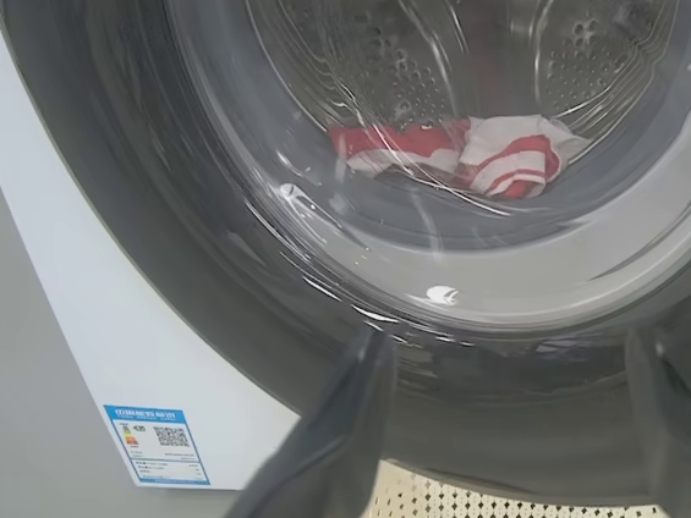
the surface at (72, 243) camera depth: 46.6 centimeters
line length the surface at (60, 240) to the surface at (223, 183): 13.8 centimeters
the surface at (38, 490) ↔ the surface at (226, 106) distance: 47.8 centimeters
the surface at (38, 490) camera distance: 66.9 centimeters
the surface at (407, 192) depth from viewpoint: 44.5 centimeters
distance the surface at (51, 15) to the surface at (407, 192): 22.4 centimeters
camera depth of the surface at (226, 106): 40.3 centimeters
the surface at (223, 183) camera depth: 39.8 centimeters
